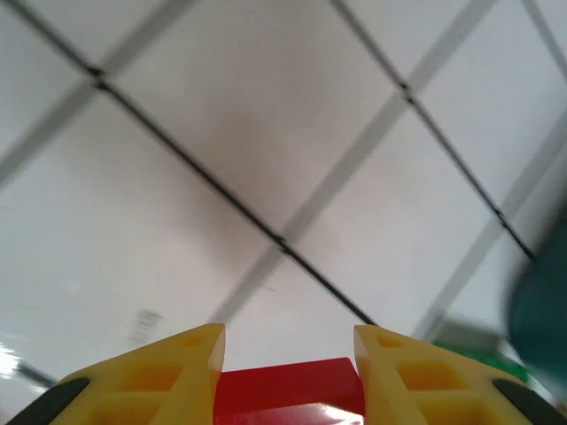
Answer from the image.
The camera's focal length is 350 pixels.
What's the z-distance of the surface at (x=30, y=137) from the camera?
About 123 mm from the camera.
If I'm looking through this camera, how far away is the surface at (x=155, y=279)?
Somewhere near 143 mm.
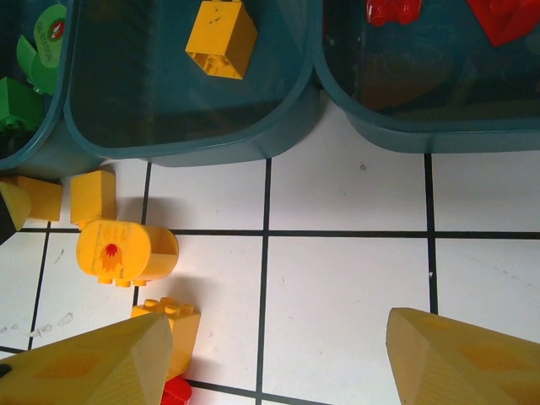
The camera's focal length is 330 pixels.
What's the z-distance of the surface at (x=388, y=130) from the camera?
About 139 mm from the camera.
If I'm looking through this camera, how far away is the surface at (x=517, y=295)?
Somewhere near 170 mm.
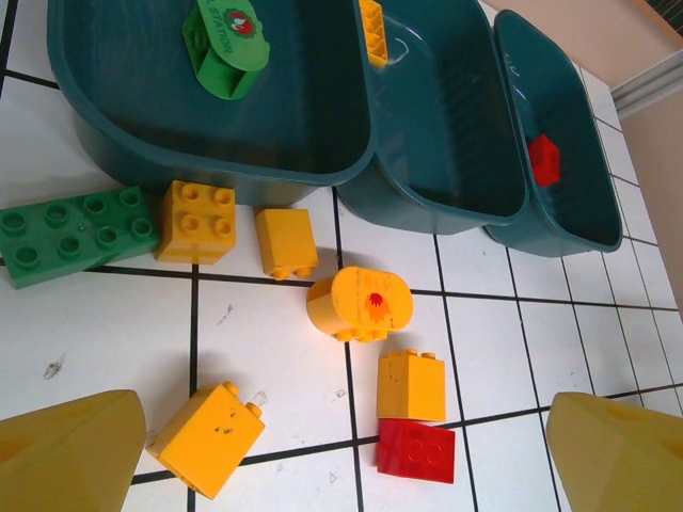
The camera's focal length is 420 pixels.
What's the z-distance of the surface at (x=91, y=130) from the camera?
About 189 mm from the camera.
If I'm looking through this camera, how far away is the surface at (x=124, y=298)?
Somewhere near 214 mm.
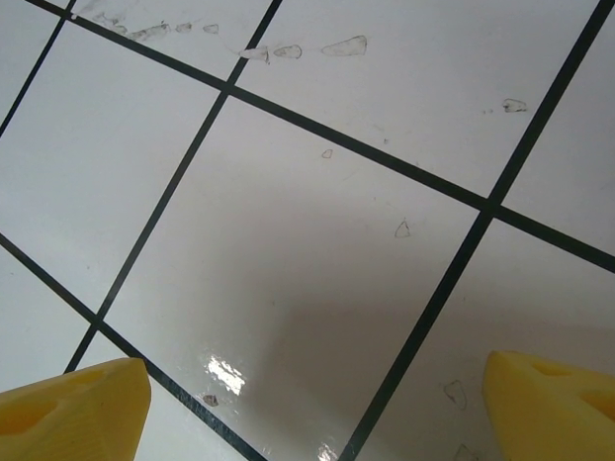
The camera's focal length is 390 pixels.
What's the z-distance of the surface at (x=109, y=433) from the camera?
About 76 mm from the camera.
If I'm looking through this camera, how far away is the surface at (x=507, y=74)?
Somewhere near 115 mm.
